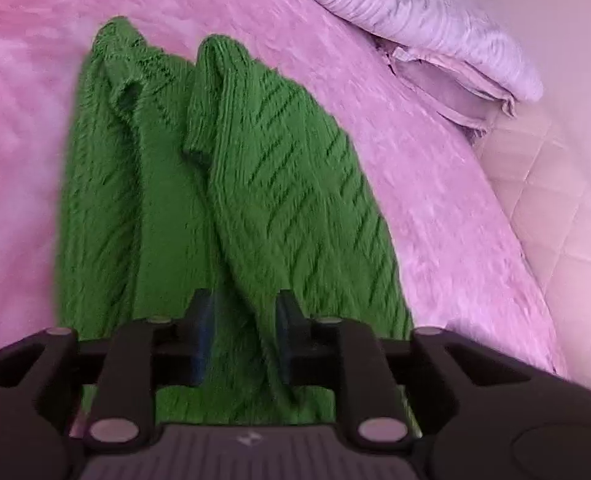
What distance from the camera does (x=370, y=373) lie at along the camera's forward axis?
0.082 m

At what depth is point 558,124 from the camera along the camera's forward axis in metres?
1.123

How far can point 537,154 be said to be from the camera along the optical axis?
1.087m

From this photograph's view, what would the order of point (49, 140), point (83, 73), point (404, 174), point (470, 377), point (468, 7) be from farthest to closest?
point (468, 7) → point (404, 174) → point (83, 73) → point (49, 140) → point (470, 377)

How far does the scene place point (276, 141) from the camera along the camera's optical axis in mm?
215

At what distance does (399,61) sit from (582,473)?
3.313 ft

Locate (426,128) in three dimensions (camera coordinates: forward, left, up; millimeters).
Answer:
(915, -273, 224)

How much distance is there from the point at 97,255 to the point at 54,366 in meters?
0.115

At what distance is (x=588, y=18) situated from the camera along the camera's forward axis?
1.221 meters

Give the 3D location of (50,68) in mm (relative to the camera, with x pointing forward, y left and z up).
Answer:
(237, 146, 101)

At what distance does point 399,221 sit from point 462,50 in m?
0.578

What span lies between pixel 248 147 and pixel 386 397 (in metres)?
0.154

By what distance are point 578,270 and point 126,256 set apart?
1.106 m

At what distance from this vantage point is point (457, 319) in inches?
21.32

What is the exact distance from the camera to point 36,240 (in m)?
0.184

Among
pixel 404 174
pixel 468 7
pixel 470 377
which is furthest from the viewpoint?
pixel 468 7

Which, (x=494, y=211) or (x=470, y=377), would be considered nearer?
(x=470, y=377)

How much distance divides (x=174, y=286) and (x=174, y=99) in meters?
0.105

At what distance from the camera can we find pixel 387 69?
0.939 meters

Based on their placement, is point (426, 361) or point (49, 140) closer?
point (426, 361)

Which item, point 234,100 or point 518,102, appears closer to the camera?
point 234,100

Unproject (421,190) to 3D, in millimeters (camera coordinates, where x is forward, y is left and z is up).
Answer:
(696, -195, 74)

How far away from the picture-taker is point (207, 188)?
0.665 feet
